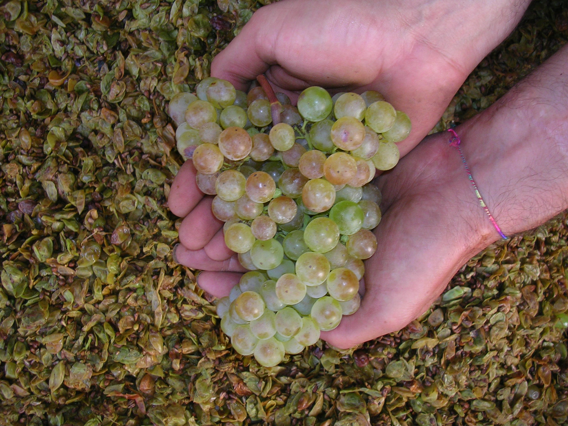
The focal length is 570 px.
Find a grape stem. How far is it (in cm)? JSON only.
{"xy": [271, 99], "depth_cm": 30.5}
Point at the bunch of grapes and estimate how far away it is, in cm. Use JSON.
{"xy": [289, 201], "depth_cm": 28.8}
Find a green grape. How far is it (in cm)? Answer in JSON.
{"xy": [347, 217], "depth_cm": 29.2}
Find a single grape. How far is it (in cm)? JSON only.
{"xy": [312, 268], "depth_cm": 28.6}
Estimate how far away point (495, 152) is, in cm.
34.1
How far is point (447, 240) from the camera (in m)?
0.330
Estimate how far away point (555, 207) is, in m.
0.342
